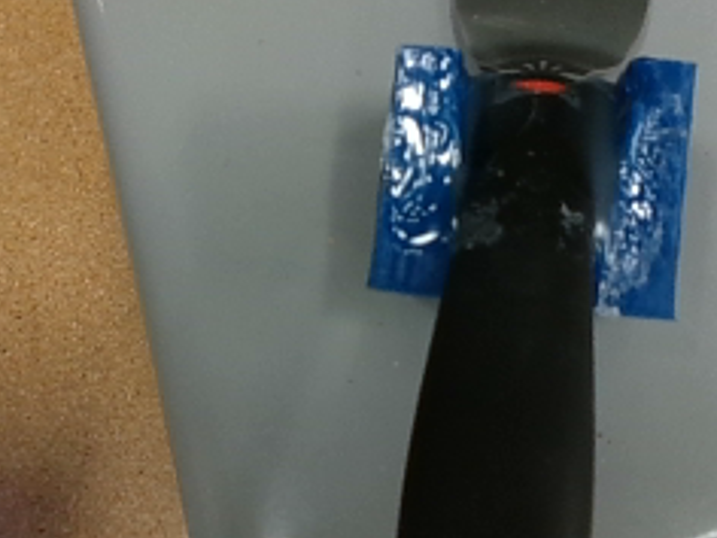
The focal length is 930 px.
Looking at the spot at pixel column 101, row 515 and the spot at pixel column 183, row 284, what sits nearer the lens is the spot at pixel column 183, row 284.
From the lens, the spot at pixel column 107, row 83 is about 9 in away.
The estimated depth of the spot at pixel column 37, row 159 from the camera is 20 in.
The spot at pixel column 417, row 262 has a depth from the camera of 6 in.
